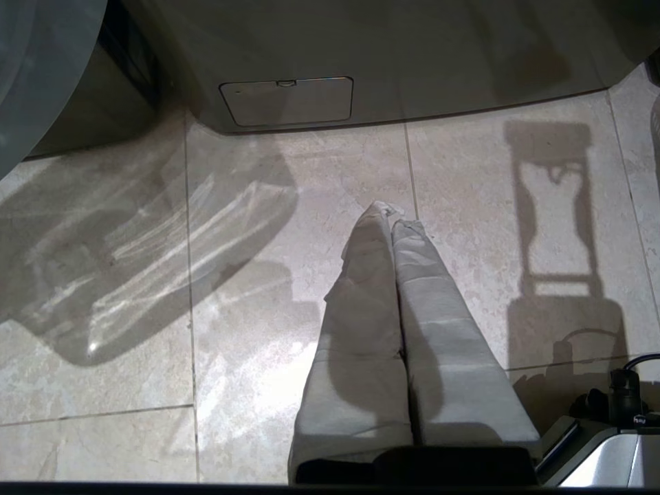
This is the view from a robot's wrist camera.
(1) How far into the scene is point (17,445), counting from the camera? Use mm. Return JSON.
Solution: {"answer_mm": 597}
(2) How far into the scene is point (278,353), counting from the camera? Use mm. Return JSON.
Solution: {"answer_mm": 616}
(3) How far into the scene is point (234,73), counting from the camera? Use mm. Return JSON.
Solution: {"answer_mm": 516}
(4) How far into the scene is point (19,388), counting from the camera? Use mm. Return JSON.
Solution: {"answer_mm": 612}
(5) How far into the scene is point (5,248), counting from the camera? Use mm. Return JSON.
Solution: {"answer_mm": 650}
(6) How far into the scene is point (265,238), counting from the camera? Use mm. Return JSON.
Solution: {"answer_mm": 649}
